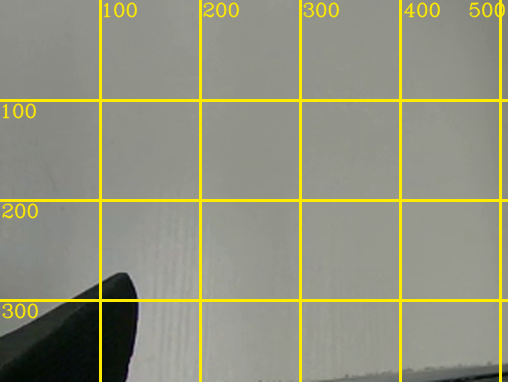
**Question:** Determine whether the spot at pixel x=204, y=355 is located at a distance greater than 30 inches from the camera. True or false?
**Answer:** false

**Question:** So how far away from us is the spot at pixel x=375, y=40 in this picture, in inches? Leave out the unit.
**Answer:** 17.0

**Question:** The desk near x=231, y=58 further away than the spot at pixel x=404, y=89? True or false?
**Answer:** false

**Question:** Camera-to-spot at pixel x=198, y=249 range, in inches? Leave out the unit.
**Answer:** 13.9

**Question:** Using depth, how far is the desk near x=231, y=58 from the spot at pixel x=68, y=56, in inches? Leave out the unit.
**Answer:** 3.4

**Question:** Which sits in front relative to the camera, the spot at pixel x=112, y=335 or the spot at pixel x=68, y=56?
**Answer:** spot at pixel x=112, y=335

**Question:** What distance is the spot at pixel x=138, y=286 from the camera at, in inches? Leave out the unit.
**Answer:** 13.2

